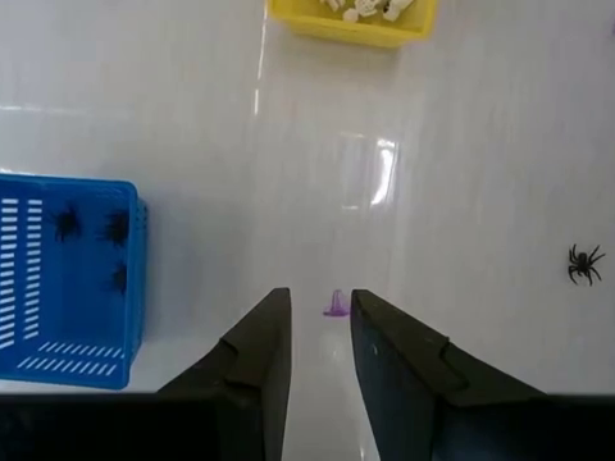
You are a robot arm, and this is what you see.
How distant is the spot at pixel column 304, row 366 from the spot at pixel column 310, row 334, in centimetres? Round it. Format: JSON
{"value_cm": 3}
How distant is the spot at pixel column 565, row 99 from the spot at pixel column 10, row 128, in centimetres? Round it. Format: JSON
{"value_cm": 46}
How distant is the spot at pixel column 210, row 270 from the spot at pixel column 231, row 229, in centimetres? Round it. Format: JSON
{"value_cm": 4}
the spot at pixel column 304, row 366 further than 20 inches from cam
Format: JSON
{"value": false}
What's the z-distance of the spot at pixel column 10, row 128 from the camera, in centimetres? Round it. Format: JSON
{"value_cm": 34}
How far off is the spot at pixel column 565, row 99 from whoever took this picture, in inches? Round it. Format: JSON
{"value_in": 13}
